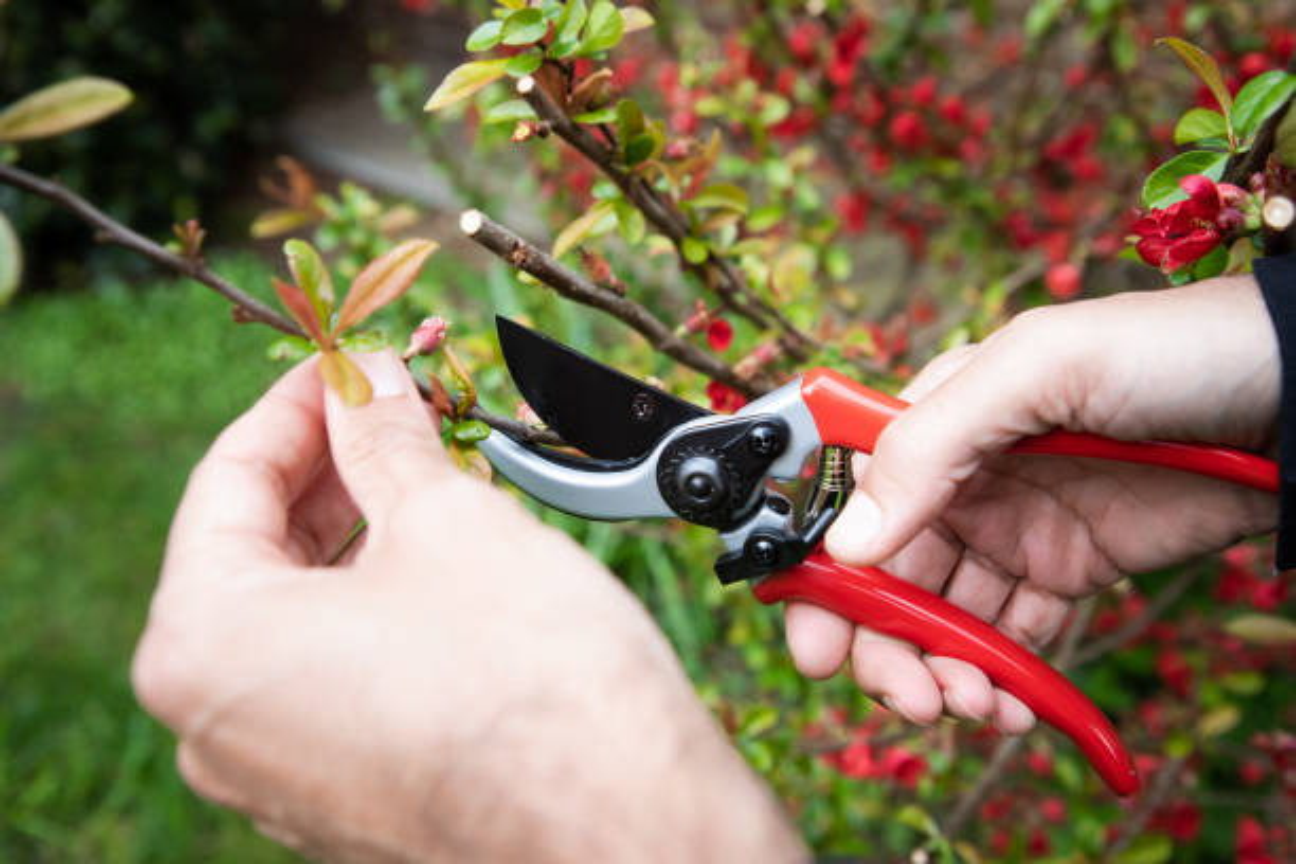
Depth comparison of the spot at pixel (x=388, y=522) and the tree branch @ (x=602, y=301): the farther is the tree branch @ (x=602, y=301).
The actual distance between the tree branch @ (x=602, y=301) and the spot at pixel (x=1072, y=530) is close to 17.0 centimeters.
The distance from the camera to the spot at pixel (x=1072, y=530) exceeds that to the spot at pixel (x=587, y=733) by 12.8 centimeters.
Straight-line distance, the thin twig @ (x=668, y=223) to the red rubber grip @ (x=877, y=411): 8.3 centimeters.
